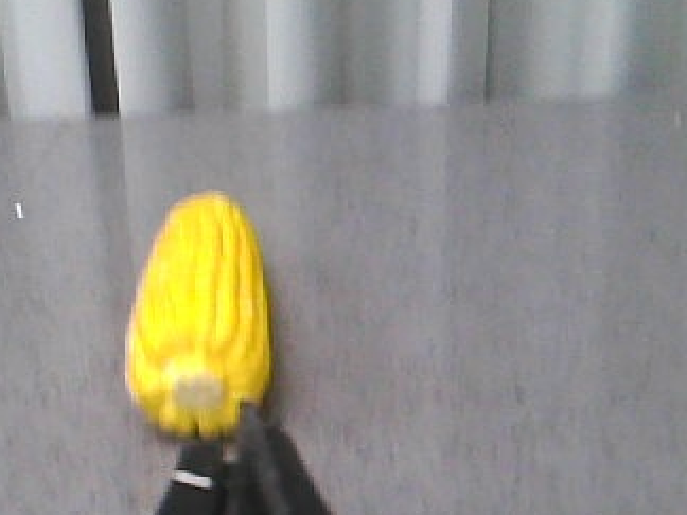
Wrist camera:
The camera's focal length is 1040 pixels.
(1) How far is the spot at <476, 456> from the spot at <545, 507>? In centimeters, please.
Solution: 3.2
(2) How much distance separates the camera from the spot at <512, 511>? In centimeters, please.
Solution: 32.7
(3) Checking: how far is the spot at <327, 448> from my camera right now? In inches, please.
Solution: 14.1
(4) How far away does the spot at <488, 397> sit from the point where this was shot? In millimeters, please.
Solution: 389
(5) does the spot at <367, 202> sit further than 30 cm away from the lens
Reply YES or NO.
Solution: YES.
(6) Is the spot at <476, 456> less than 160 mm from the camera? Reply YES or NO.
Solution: NO.
